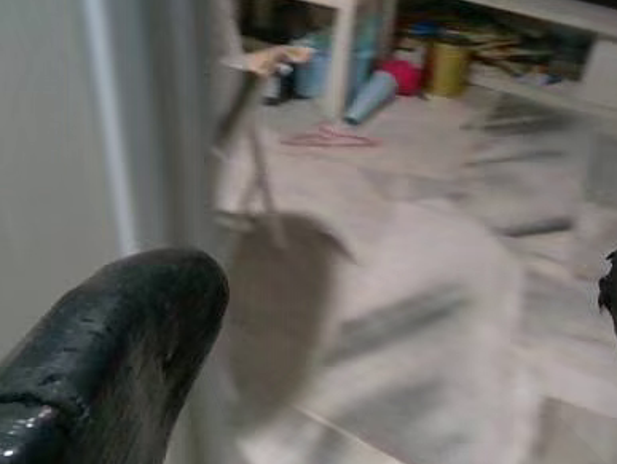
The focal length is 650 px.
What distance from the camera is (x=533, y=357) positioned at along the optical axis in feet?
3.762

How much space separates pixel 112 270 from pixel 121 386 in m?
0.021

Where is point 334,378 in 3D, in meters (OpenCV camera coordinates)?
(0.044, 0.243, 1.077)

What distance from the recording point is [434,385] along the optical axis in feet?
3.545

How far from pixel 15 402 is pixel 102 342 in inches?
0.40

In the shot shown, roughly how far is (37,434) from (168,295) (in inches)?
1.09

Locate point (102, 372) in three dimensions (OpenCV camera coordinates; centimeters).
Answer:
(-2.1, 1.4, 6.7)

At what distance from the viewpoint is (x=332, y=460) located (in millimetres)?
958

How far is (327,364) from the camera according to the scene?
110.1 cm

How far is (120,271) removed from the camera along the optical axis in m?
0.085

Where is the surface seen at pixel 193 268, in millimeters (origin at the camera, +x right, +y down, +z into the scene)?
(-17, 5, 96)

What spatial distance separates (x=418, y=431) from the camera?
1003 mm

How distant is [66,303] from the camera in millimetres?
76

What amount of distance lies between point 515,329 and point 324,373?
1.266ft

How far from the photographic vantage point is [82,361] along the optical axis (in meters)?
0.067

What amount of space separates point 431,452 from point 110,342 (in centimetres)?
98.5

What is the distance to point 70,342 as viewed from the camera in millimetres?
68
